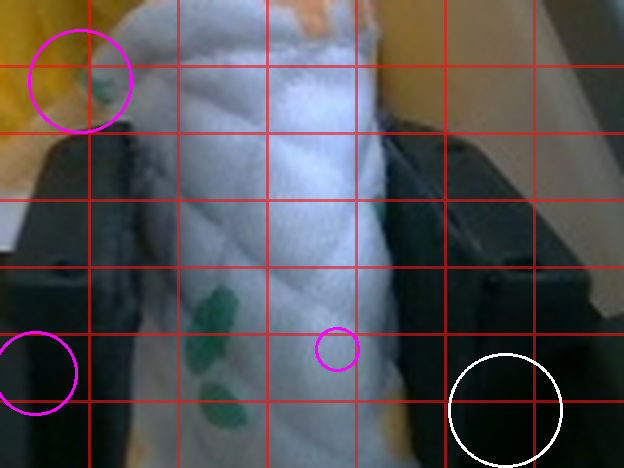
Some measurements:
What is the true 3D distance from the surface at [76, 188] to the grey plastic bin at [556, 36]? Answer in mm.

59

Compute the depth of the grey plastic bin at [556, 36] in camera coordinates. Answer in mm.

109

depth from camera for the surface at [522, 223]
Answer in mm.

79

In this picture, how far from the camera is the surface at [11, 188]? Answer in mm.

116

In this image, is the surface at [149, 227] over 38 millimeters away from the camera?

Yes.

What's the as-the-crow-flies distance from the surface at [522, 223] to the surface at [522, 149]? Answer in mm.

40

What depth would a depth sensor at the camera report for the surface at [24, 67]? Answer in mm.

112

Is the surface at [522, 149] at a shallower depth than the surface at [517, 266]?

No.

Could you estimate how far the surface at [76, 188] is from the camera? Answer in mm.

78

